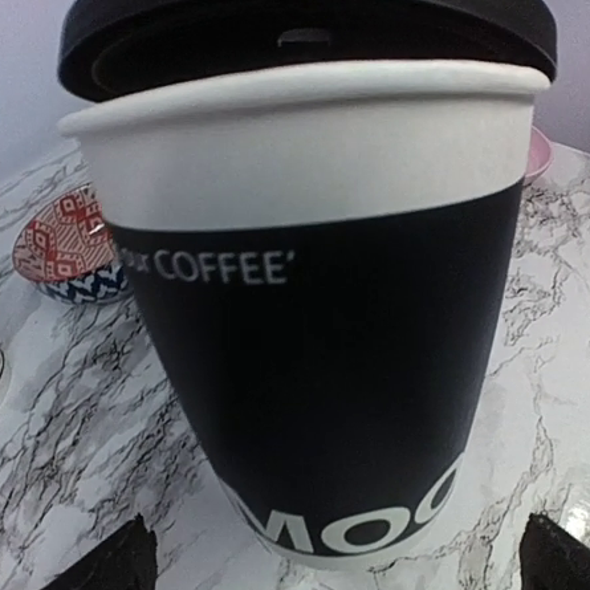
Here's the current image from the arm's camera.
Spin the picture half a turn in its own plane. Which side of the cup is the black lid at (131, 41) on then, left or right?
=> Right.
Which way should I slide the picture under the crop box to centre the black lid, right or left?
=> Right.
